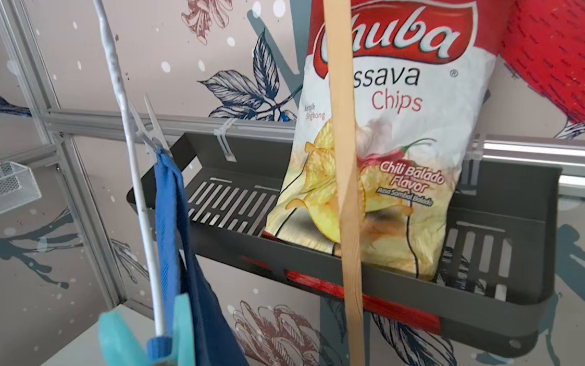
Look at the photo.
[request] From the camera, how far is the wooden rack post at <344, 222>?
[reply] Maybe 8.2 in.
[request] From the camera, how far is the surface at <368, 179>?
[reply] Maybe 10.7 in.
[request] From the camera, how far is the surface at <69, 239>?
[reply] Maybe 29.8 in.
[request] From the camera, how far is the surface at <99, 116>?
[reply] Maybe 23.1 in.
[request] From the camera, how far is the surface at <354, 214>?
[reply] Maybe 8.2 in.
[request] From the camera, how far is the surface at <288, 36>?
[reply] Maybe 16.6 in.
